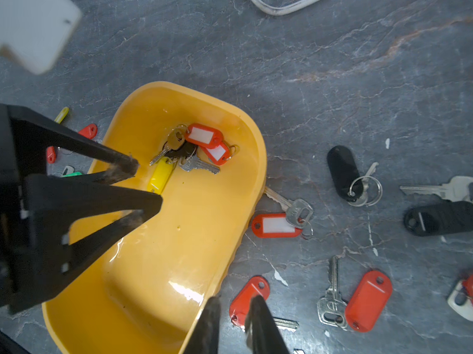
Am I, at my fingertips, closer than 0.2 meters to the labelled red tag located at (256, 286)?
Yes.
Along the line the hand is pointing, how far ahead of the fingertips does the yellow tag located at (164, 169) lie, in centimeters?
16.7 centimeters.
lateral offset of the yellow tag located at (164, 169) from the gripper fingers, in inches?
Left 3.4 inches.
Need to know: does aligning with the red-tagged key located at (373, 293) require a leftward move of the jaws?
No.
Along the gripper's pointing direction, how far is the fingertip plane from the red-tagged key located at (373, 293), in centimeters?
5.4 centimeters.
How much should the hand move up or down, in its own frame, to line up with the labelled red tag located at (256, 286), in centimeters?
Down 8.8 centimeters.
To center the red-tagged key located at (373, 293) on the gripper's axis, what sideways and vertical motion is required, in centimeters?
Right 11.3 centimeters and down 6.6 centimeters.
